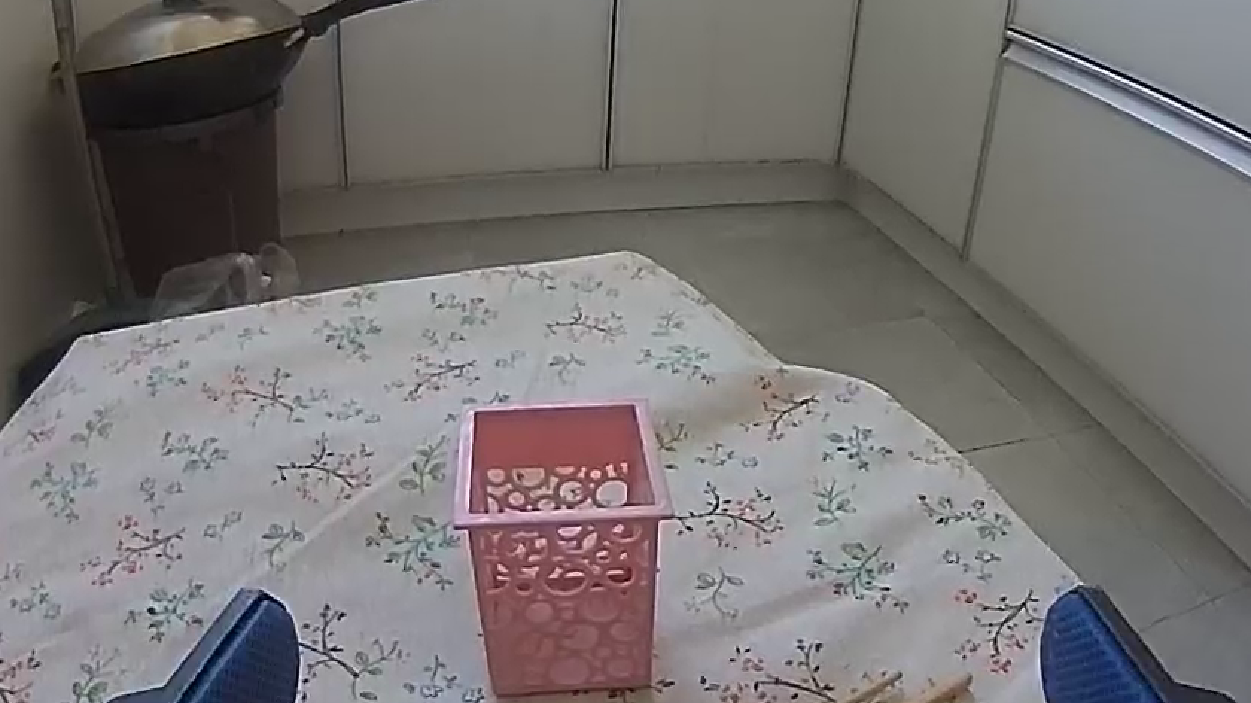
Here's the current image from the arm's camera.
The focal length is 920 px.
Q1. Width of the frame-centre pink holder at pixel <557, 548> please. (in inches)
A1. Around 2.8 inches.

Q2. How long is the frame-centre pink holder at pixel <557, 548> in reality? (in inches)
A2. Around 4.9 inches.

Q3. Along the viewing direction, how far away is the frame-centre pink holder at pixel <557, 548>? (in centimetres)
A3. Around 32.9 centimetres.

